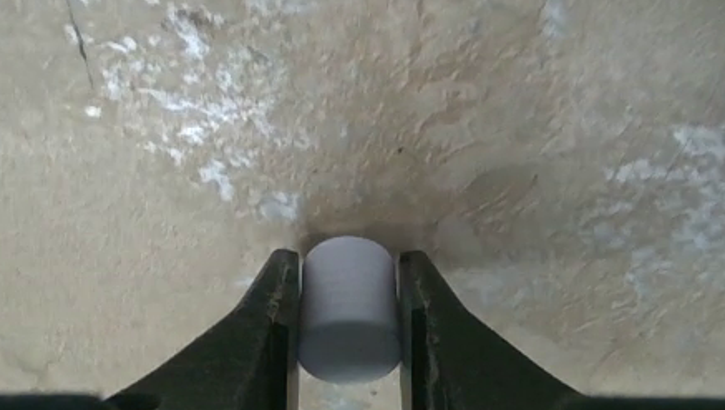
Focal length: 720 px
**Who is nearer to the camera, point [264, 150] or point [9, 246]?**
point [264, 150]

**Depth estimate for point [67, 92], please. Give it in inches.**
5.6

**I'd like the distance from the camera to point [360, 317]. Give it in inches.**
4.9

**What's the spatial distance between point [67, 92] and point [9, 246]? Give it in inches.**
1.9

